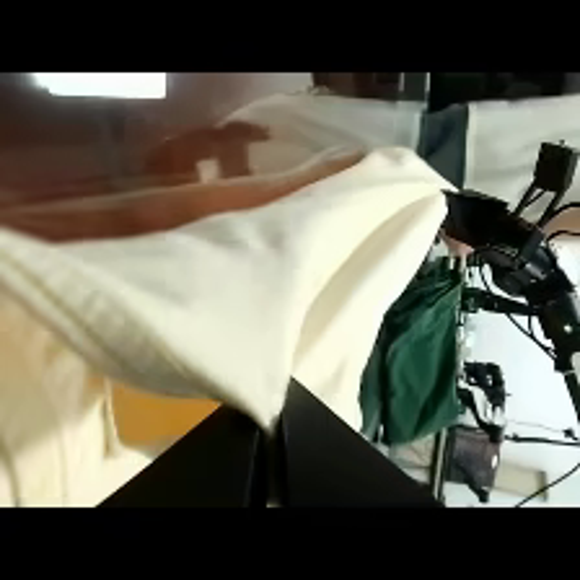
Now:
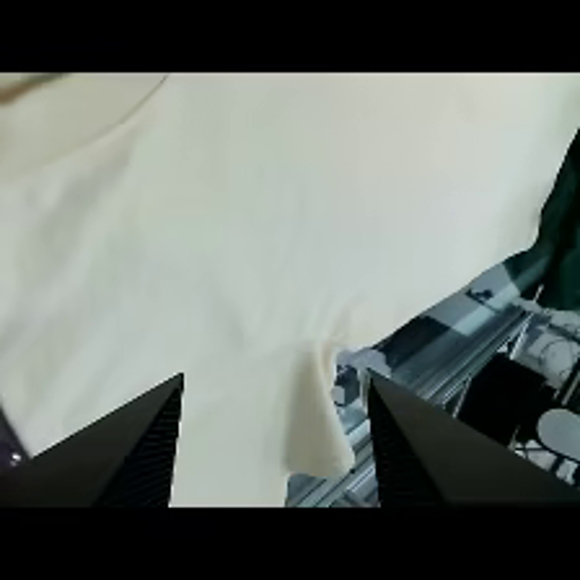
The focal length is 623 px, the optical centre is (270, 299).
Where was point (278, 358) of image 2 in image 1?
out of view
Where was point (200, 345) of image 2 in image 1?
out of view
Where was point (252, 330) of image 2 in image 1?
out of view
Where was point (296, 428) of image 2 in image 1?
out of view
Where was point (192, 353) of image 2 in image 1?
out of view
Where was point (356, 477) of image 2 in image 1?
out of view
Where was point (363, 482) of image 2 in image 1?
out of view
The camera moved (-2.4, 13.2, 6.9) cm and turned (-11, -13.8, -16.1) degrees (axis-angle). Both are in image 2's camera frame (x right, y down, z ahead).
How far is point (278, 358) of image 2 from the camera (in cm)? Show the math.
Match in image 1: out of view, so can't triangulate
Estimated depth ≈ 37.1 cm
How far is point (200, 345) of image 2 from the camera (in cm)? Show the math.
Match in image 1: out of view, so can't triangulate
Estimated depth ≈ 30.4 cm
